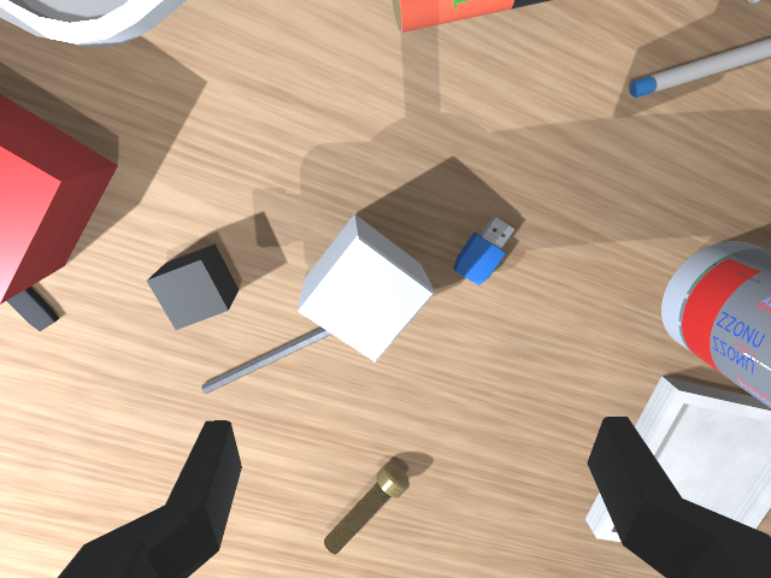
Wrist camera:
> How much more must the gripper move forward for its fingers to be level with the pen @ (701, 69), in cm? Tell me briefly.
Roughly 15.1cm.
> How far apart are the jaw tips and the plug @ (34, 308), in cm? Tell me briefly.
Around 20.8cm, I'd say.
> Tell me which way, left or right, the TCP should go for the pen @ (701, 69). Tell me briefly.
right
> Forward gap along the tool axis between gripper tips and the driver bit @ (265, 360), in cm? Tell me briefly.
10.9cm along the approach axis.
> For alignment with the bolt @ (368, 506), would you move the gripper left or right? Tell me briefly.
Looks like left.
> Along the gripper's forward direction, how far do the fingertips have left to the tray @ (705, 450), in cm? Tell me briefly.
The tray @ (705, 450): 11.3cm.
> How far must the jaws travel forward to reach the level of the bolt @ (368, 506), in cm? Tell me briefly.
8.4cm in the pointing direction.
> Is the block @ (194, 287) inside 32cm of the manipulator's finger tips? Reply YES or NO.
YES
